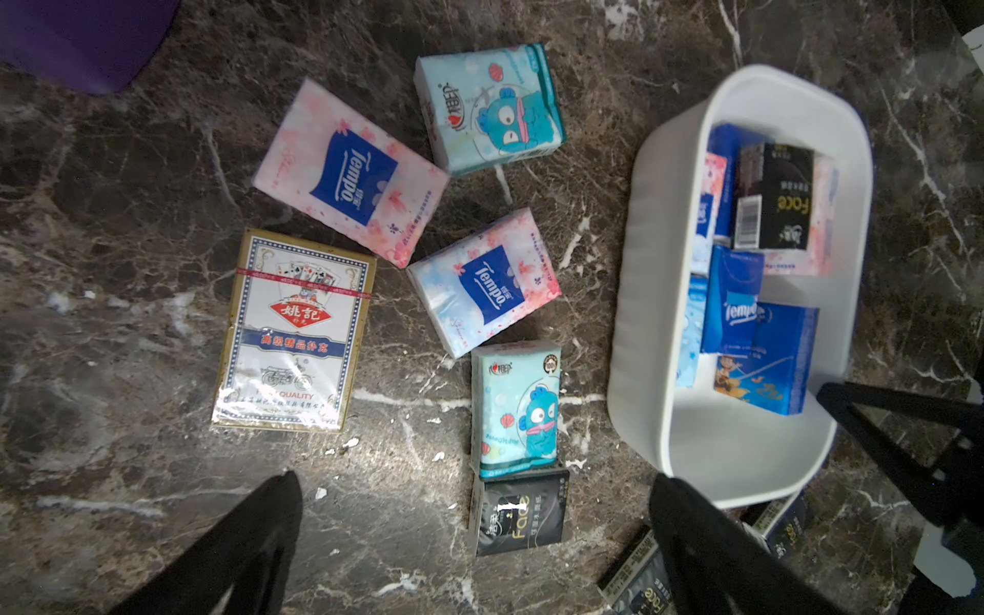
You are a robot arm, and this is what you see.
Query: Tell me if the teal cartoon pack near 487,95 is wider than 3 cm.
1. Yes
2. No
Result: 1
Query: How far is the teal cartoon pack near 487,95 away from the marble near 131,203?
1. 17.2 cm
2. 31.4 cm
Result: 1
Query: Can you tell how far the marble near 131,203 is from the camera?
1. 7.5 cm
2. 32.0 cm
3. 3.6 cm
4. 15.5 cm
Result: 4
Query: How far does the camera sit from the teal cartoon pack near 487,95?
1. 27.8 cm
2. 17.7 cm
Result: 2
